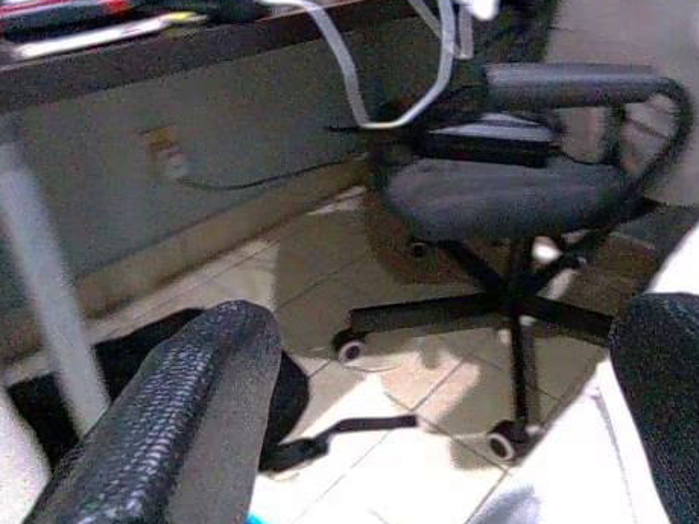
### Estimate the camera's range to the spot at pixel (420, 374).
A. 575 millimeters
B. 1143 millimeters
B

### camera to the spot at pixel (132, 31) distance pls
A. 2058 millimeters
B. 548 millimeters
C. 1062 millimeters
B

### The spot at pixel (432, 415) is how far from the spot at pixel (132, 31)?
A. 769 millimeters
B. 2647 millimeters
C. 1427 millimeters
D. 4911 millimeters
A

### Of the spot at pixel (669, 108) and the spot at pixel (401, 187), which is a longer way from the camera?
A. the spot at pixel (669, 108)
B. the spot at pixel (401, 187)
B

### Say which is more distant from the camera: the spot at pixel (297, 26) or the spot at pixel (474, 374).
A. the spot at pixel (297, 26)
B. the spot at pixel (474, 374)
B

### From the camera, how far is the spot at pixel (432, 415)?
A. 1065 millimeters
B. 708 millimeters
A

